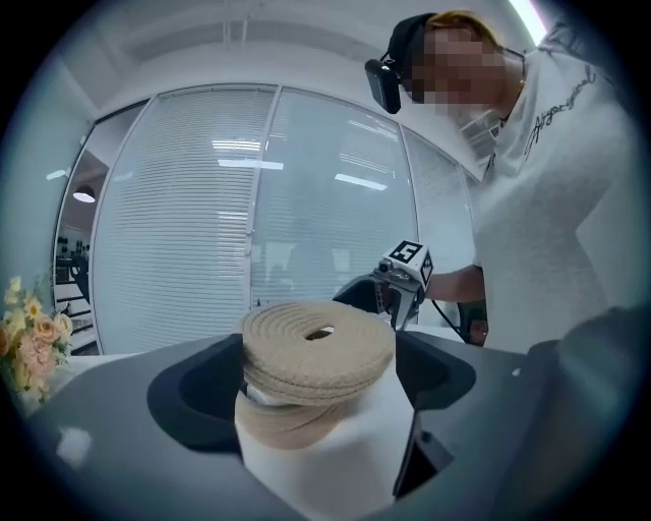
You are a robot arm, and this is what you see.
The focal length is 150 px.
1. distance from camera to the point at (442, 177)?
1261 mm.
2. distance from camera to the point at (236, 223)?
668 mm.
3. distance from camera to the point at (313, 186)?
807 mm.
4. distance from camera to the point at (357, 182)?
897 mm.
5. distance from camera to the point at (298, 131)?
801 mm.
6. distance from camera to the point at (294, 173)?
777 mm.
